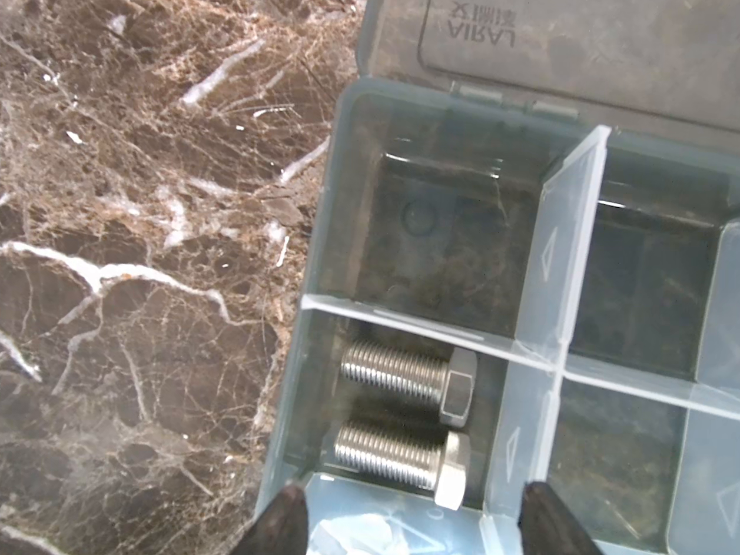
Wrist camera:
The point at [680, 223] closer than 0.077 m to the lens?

nope

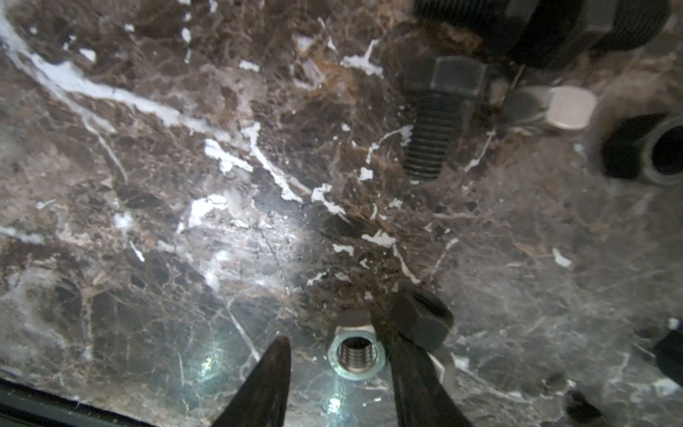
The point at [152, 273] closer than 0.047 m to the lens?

nope

